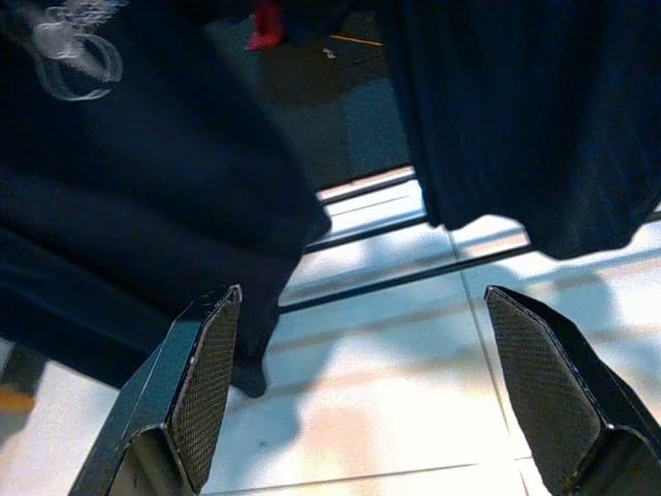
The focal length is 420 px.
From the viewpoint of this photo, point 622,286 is 72.3 cm away.
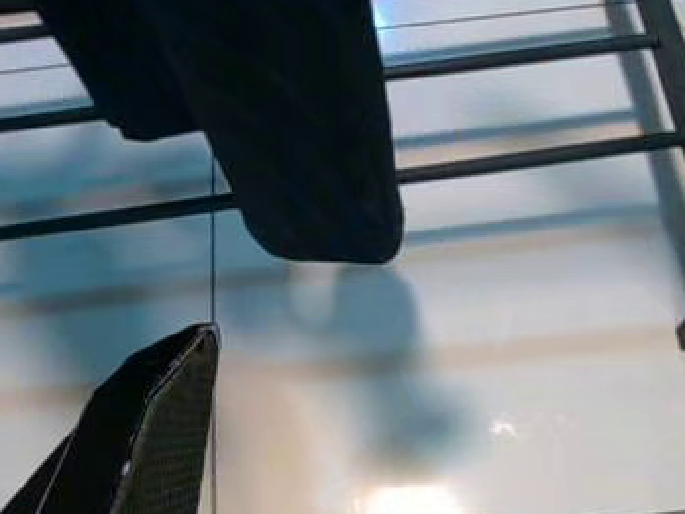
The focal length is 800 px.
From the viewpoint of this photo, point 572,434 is 69.3 cm away.
